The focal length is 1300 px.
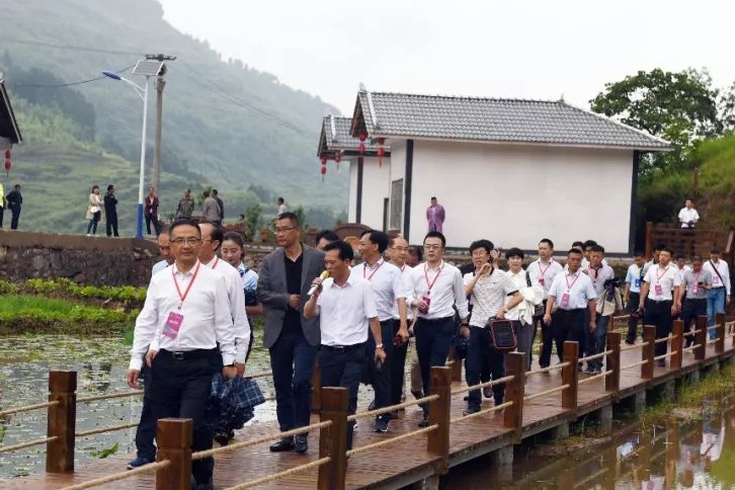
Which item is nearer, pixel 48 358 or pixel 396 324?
pixel 396 324

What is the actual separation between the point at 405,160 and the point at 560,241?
4.37 metres

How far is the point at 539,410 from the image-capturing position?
13.0 metres

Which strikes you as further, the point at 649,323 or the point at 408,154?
the point at 408,154

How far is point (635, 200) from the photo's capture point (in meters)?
32.7

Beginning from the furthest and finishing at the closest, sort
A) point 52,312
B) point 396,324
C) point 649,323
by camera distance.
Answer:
1. point 52,312
2. point 649,323
3. point 396,324

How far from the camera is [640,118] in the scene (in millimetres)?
42646

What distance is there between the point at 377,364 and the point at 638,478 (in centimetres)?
283

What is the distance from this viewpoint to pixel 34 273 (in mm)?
28704

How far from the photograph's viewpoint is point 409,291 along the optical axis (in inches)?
445

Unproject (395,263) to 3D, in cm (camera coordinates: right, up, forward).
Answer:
(25, -17, 1180)

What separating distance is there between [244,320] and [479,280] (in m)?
4.89

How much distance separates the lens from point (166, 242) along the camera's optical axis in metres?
9.13

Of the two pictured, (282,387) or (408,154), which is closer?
(282,387)

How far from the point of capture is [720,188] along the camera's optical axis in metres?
39.4

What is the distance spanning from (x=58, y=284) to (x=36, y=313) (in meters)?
4.29

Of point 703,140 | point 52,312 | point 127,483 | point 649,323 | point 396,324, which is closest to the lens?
point 127,483

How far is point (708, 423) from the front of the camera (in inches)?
597

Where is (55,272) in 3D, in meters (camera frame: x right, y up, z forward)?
(-6.97, -0.62, 28.87)

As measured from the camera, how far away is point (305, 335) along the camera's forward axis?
9.48 metres

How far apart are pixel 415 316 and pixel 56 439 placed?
12.5 feet

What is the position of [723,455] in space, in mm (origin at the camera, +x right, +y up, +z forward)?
(3514, -2075, 12867)

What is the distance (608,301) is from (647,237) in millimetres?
13647
